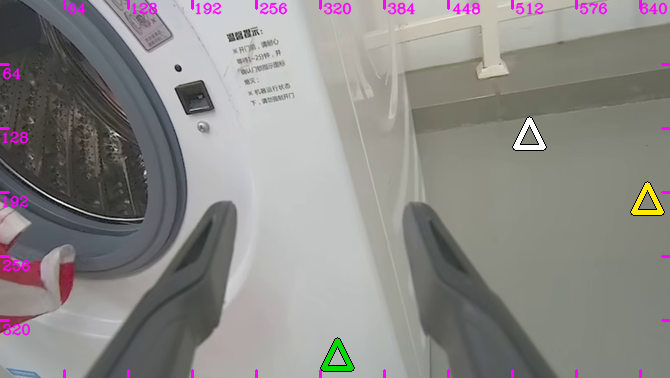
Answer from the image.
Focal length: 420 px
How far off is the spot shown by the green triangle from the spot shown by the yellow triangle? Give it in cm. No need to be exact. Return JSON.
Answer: {"estimate_cm": 61}
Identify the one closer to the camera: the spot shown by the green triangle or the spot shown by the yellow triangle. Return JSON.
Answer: {"estimate": "spot shown by the green triangle"}
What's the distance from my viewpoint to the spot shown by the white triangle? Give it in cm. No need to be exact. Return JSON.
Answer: {"estimate_cm": 95}
